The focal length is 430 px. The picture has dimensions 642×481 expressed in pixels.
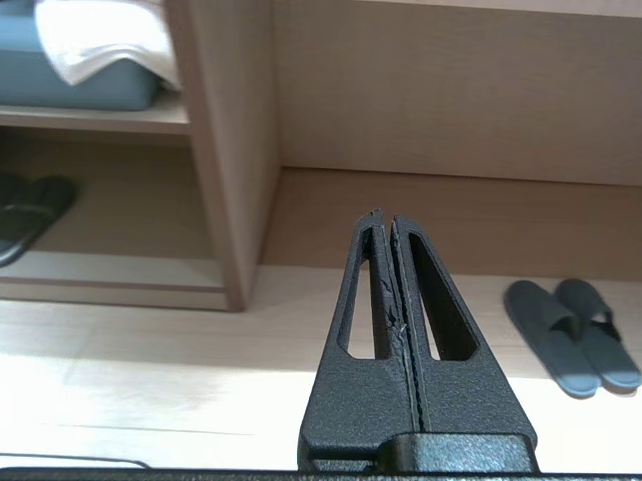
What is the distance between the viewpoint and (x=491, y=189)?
3.930 feet

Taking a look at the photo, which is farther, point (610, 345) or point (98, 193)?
point (98, 193)

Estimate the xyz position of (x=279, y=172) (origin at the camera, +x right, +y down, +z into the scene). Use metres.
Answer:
(-0.114, -0.193, 1.231)

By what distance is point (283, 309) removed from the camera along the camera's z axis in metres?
0.917

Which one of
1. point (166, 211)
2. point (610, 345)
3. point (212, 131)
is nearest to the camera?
point (212, 131)

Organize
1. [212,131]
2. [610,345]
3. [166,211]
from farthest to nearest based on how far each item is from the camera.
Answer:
[166,211]
[610,345]
[212,131]

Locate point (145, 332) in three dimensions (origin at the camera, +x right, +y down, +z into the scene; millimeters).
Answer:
(-345, 182, 882)

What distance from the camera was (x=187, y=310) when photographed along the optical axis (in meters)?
0.922

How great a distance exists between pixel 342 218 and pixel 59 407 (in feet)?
2.313

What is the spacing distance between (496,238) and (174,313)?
774mm

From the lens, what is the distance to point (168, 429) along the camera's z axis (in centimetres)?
74.1

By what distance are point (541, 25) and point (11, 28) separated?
1011mm

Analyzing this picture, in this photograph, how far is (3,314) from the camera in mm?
917

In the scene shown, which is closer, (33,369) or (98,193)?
(33,369)

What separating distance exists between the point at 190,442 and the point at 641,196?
130.9 cm

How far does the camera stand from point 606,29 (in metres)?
0.946

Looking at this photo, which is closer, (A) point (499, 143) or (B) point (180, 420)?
(B) point (180, 420)

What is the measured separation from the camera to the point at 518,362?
814mm

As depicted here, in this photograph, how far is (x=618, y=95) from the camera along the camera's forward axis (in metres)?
1.039

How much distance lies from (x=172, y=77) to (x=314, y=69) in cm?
51.7

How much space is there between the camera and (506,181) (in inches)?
48.37

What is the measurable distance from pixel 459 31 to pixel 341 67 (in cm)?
29.2

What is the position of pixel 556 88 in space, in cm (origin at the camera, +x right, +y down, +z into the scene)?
(59.6, -38.6, 104.5)
